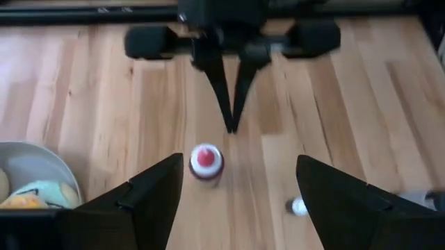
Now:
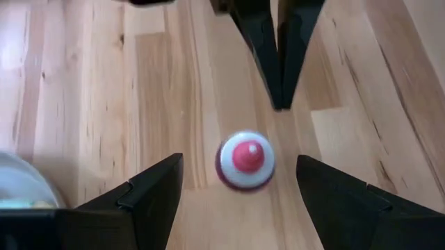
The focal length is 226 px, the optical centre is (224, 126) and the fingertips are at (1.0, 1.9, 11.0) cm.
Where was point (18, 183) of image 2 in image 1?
[46, 169]
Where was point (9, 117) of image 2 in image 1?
[41, 120]
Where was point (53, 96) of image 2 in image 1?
[76, 109]
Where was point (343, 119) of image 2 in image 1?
[283, 143]
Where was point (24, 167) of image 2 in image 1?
[51, 158]
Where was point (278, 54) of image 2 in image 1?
[230, 102]
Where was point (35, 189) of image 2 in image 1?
[58, 174]
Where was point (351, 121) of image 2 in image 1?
[288, 144]
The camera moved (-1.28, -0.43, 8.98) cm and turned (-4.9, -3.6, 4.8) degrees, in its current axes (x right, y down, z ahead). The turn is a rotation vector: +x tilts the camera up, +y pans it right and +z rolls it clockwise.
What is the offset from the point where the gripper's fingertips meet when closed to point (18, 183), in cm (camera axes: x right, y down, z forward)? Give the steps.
Match in image 1: (46, 169)
Lens distortion: small
Corrected for the turn = (46, 169) rotated by (4.9, 3.6, -4.8) degrees = (73, 161)
Parallax in x = 73 - 18 = 55 px
Pixels from centre = 73 - 224 = -151 px
Depth = (focal length · move right - pixels from centre · move ahead) / parallax = (226 · (-1.28) - (-151) · 8.98) / 55 = (-289.28 - (-1355.98)) / 55 = 1066.7 / 55 = 19.4 cm
Right of the camera ≈ -17.9 cm
Down from the camera ≈ 5.0 cm
From the fingertips = (right, down, depth) - fingertips = (-17.9, 5.0, 19.4) - (1.0, 1.9, 11.0) = (-18.9, 3.1, 8.4) cm
Between the fingers? no
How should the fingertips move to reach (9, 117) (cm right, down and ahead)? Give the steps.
Match in image 1: (41, 120)
Lens distortion: small
Corrected for the turn = (41, 120) rotated by (4.9, 3.6, -4.8) degrees = (62, 115)
Parallax in x = 62 - 9 = 53 px
Pixels from centre = 62 - 224 = -162 px
Depth = (focal length · move right - pixels from centre · move ahead) / parallax = (226 · (-1.28) - (-162) · 8.98) / 53 = (-289.28 - (-1454.76)) / 53 = 1165.48 / 53 = 22.0 cm
Right of the camera ≈ -21.2 cm
Down from the camera ≈ -1.0 cm
From the fingertips = (right, down, depth) - fingertips = (-21.2, -1.0, 22.0) - (1.0, 1.9, 11.0) = (-22.2, -2.9, 11.0) cm
Between the fingers? no
